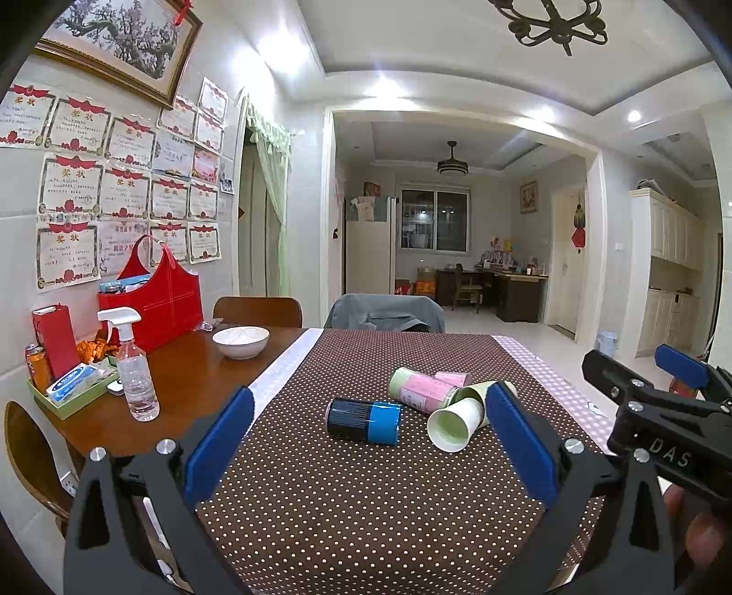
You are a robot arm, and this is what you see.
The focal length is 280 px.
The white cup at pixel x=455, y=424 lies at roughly 40.2 centimetres from the camera.
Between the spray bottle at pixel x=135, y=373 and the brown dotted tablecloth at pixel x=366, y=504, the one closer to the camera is the brown dotted tablecloth.
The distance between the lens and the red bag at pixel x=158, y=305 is 72.9 centimetres.
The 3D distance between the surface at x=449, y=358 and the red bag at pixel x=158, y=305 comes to 92.4 centimetres.
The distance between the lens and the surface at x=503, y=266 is 476.5 centimetres.
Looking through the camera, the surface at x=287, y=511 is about 26.1 centimetres away.
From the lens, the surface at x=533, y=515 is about 23.0 centimetres away.
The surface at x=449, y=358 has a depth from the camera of 76.6 centimetres.
